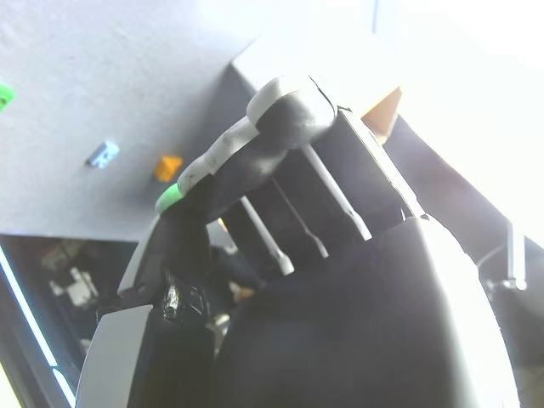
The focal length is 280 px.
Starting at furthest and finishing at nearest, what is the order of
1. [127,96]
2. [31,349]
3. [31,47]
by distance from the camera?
[31,349]
[127,96]
[31,47]

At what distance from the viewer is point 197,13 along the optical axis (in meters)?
0.27

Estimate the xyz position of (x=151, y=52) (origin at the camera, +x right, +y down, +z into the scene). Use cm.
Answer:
(-13.8, -16.3, 27.5)

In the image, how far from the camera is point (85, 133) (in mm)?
296

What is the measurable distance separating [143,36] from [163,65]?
36mm

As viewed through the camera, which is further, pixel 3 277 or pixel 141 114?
pixel 3 277

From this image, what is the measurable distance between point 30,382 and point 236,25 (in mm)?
630

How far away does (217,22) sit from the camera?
29.4cm

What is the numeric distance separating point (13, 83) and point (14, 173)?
4.08 inches

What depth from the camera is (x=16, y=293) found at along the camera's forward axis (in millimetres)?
532

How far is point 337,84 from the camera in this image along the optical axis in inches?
13.91

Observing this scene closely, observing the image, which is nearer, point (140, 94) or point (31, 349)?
point (140, 94)

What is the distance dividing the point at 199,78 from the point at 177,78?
2.9cm

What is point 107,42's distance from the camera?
24.4cm

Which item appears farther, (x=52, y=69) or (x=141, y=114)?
(x=141, y=114)

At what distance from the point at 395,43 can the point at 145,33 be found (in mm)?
398

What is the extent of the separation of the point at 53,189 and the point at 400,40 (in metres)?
0.55

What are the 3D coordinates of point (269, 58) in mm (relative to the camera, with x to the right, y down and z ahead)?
(-28, -215, 378)

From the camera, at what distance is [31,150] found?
0.27 metres

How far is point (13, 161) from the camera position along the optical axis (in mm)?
270

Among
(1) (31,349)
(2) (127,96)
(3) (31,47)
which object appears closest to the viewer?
(3) (31,47)

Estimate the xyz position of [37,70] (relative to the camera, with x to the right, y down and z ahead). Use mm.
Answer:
(-211, -123, 227)

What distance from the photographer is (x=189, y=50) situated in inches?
11.78
